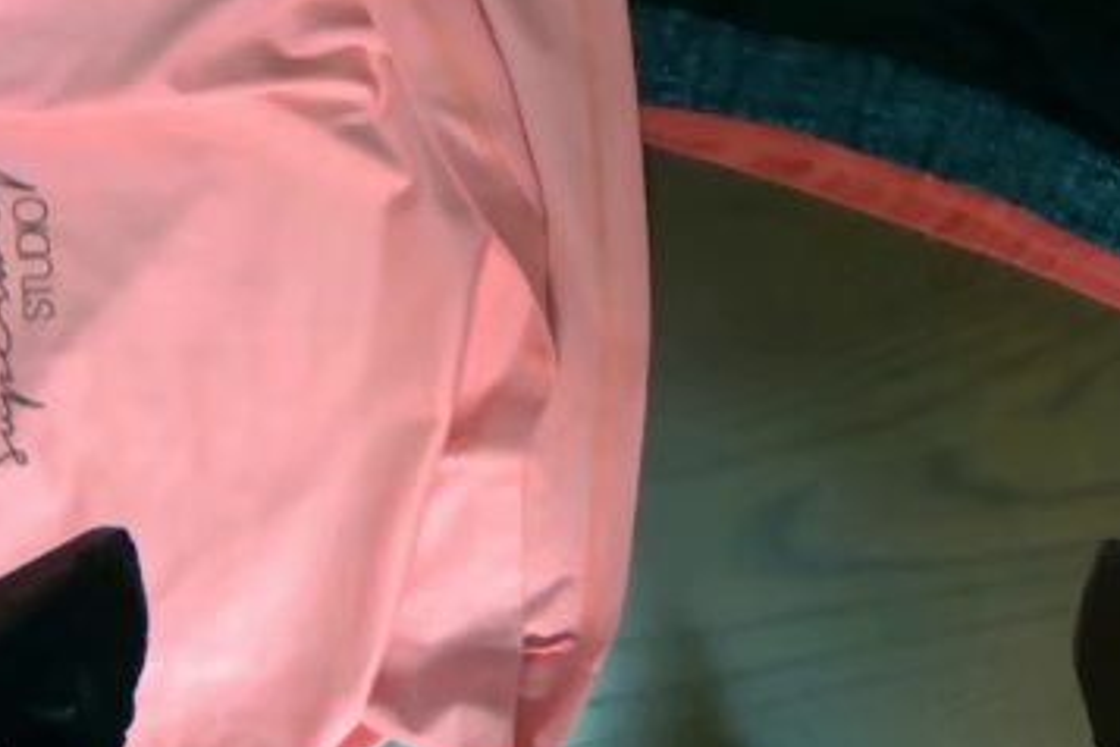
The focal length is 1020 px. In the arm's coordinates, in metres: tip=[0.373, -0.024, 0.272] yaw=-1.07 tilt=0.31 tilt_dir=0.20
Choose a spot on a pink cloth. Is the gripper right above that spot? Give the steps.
Pink cloth: pixel (183, 280)
Going straight down, the gripper lands at: (542, 250)
Offset right in the picture: about -0.125 m
Offset up in the picture: about -0.011 m
Picture right, in the arm's axes = (cos(yaw), sin(yaw)) = (cos(-1.07), sin(-1.07)) = (0.480, -0.877)
Picture up, in the arm's axes = (-sin(yaw), cos(yaw)) = (0.877, 0.480)
Move = offset right * picture right + offset up * picture up = -0.125 * (0.480, -0.877) + (-0.011) * (0.877, 0.480) = (-0.070, 0.104) m
Goal = tip + move = (0.373, -0.024) + (-0.070, 0.104) = (0.303, 0.080) m
Length of the move = sqrt((-0.070)^2 + 0.104^2) = 0.125 m
Lined up (within 0.02 m)? 0.125 >= 0.02, so no
